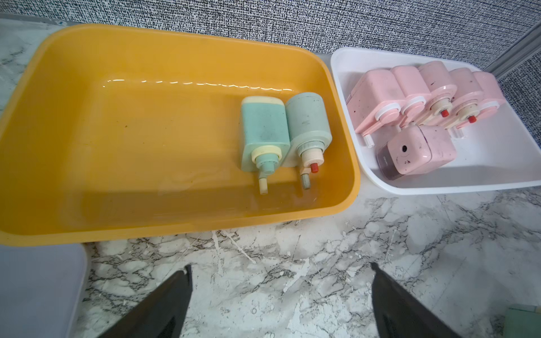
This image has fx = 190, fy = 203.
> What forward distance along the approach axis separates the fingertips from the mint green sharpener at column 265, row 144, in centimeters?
~13.4 centimeters.
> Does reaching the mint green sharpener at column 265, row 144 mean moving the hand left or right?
Left.
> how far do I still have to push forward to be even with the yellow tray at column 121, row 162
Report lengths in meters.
~0.158 meters.
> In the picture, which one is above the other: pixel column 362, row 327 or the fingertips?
The fingertips.
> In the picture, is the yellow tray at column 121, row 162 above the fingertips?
Yes.
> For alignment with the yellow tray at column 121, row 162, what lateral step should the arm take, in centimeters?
19.8 centimeters to the left.
